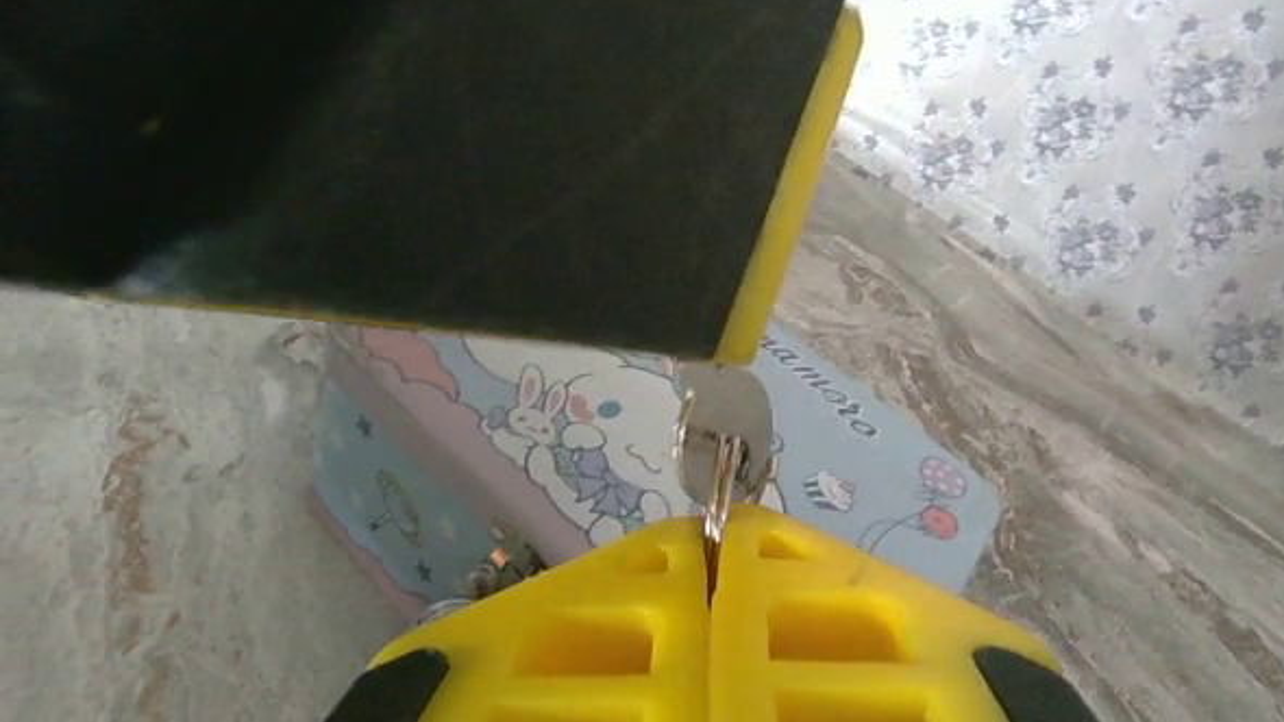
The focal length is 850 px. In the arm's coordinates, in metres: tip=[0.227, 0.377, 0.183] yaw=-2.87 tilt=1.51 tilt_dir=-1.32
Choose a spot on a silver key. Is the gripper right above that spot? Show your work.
Silver key: at (723, 442)
Going straight down, the gripper lands at: (708, 557)
Gap right in the image ≈ -0.001 m
Gap up in the image ≈ 0.008 m
Image right, in the arm's axes = (cos(yaw), sin(yaw)) = (cos(-2.87), sin(-2.87)) = (-0.963, -0.268)
Image up, in the arm's axes = (-sin(yaw), cos(yaw)) = (0.268, -0.963)
Move = gap right × image right + gap up × image up = -0.001 × (-0.963, -0.268) + 0.008 × (0.268, -0.963) = (0.003, -0.007) m
New position = tip + move = (0.227, 0.377) + (0.003, -0.007) = (0.230, 0.370) m
Distance to move = √(0.003² + (-0.007)²) = 0.008 m
Lined up (within 0.02 m)? 0.008 < 0.02, so yes
